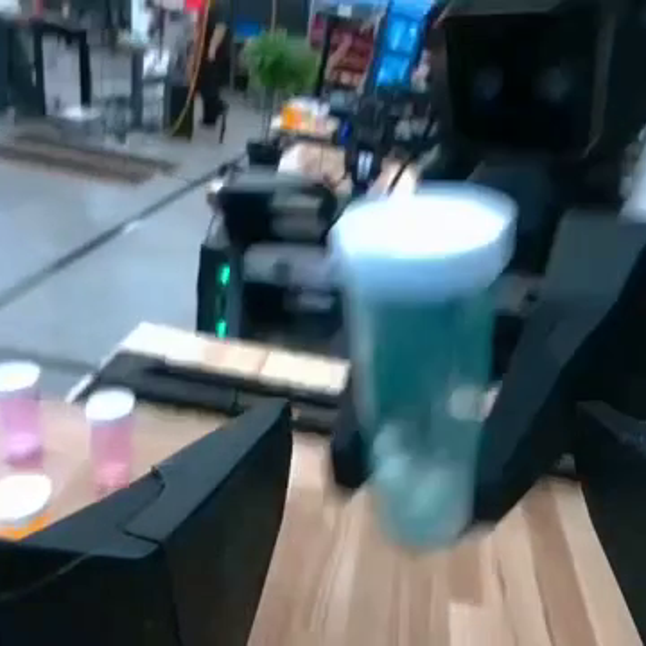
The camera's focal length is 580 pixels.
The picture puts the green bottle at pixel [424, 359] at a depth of four inches.
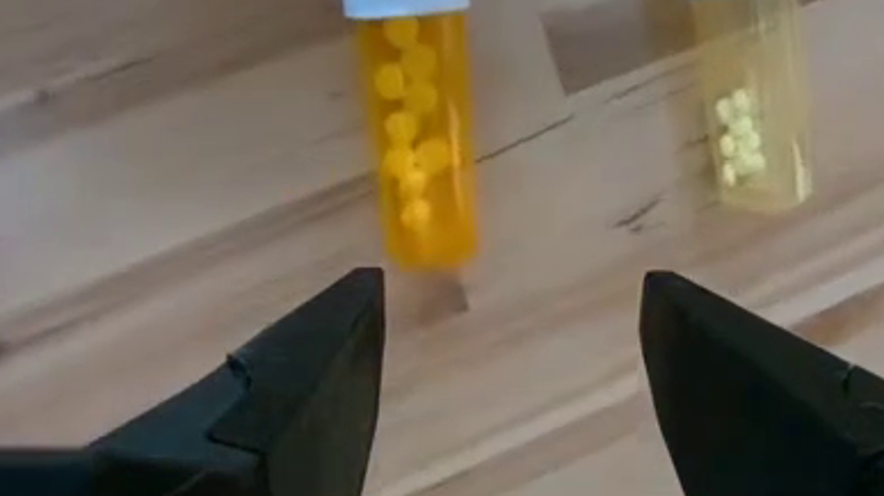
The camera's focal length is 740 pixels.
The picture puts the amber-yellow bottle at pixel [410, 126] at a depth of six inches.
